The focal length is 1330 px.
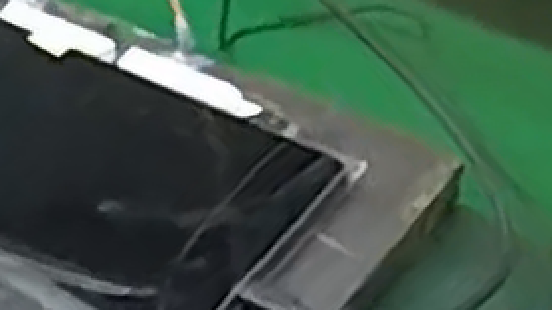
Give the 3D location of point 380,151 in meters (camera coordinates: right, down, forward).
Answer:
(0.049, -0.002, 0.623)

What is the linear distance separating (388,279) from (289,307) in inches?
2.32

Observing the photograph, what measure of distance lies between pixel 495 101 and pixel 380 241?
13.8cm

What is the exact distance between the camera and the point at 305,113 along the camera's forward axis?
2.115 feet

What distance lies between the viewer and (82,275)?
0.555m

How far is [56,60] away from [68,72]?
0.010 m

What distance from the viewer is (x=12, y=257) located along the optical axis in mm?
569

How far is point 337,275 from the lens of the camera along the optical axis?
0.564 metres

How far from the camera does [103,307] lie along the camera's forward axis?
544mm

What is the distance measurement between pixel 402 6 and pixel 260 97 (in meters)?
0.127

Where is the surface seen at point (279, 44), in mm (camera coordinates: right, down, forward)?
(2, -62, 747)

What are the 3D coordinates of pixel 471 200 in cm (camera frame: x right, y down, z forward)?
(9.2, 2.2, 63.1)

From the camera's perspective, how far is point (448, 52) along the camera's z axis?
70.0 centimetres

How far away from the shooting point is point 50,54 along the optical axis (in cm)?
66.8

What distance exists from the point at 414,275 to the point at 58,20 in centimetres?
23.6

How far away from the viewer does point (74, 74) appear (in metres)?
0.658

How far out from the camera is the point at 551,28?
0.901 m

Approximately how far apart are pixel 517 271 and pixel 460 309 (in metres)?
0.035
